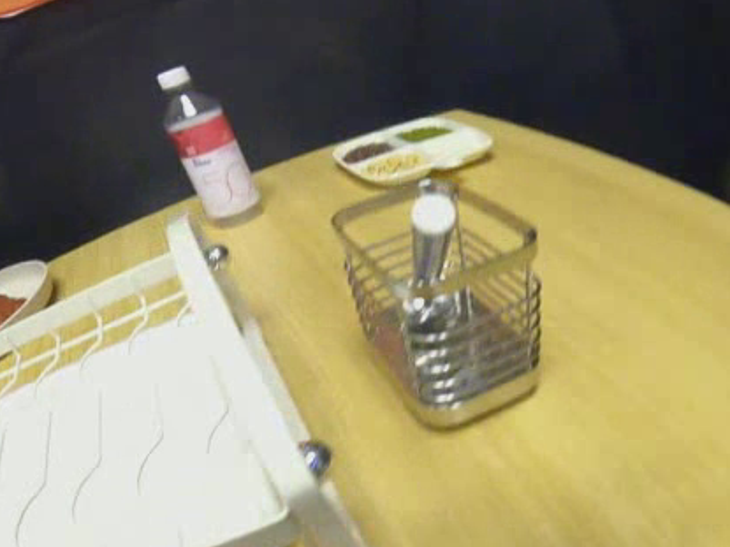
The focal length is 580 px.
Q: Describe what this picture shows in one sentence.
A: A wooden table holds a white rack, a metal wire basket with a shiny utensil in it, a clear bottle with a red and white label, a divided white dish of colorful foods, and part of a white bowl.
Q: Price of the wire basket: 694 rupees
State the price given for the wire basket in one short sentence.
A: The wire basket costs 694 rupees.
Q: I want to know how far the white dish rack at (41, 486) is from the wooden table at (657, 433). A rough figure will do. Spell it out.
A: Thirteen inches.
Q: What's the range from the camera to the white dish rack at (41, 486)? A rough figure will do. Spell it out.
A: Eleven inches.
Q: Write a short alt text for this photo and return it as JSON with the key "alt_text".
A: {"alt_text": "Metal wire basket, white rack, labeled bottle and divided dish on a wooden table"}
